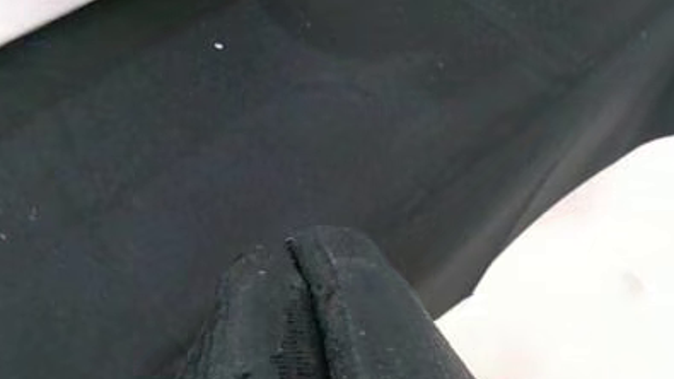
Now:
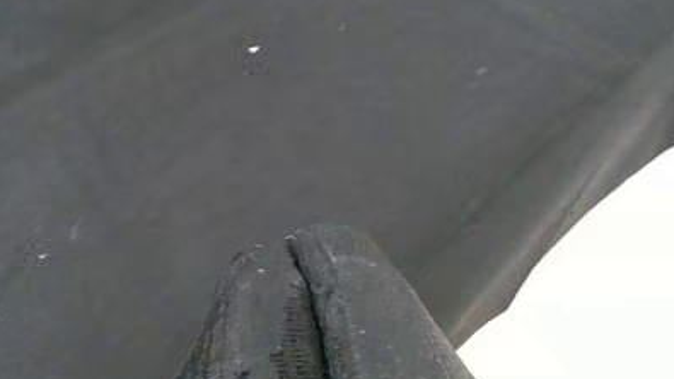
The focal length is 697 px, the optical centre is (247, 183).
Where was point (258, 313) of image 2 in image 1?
on the gripper
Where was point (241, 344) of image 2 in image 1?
on the gripper
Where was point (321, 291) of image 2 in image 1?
on the gripper
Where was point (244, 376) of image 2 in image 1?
on the gripper
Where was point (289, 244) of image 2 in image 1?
on the gripper
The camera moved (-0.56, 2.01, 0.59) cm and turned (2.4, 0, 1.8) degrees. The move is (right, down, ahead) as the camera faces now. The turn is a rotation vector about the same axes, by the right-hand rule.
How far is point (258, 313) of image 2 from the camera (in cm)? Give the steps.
Match in image 1: it moves with the camera, so can't triangulate
Depth by eye: about 7.4 cm
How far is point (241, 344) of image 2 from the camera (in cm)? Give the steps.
Match in image 1: it moves with the camera, so can't triangulate
Depth by eye: about 7.0 cm
